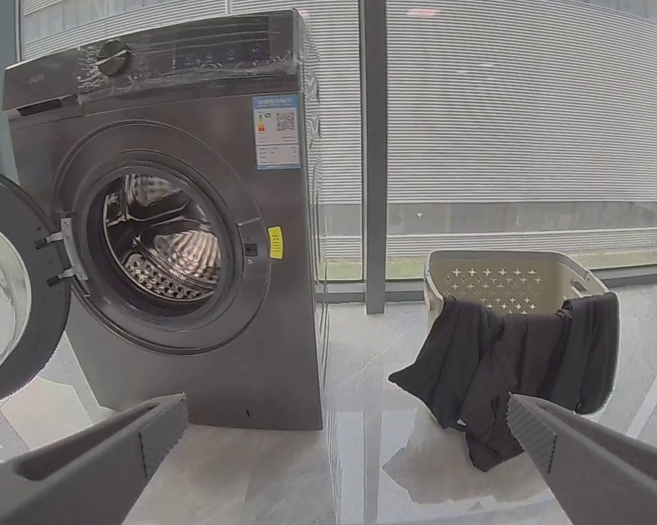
lens-to-surface at (346, 143) distance: 109.8cm
less depth (the surface at (574, 208) vs the surface at (249, 207)): the surface at (249, 207)
3D dist the surface at (346, 143) to the surface at (467, 485): 101.0cm
depth difference (the surface at (619, 295) farther than the surface at (467, 485)): 55.7cm
camera-to-surface at (534, 266) distance: 80.0cm
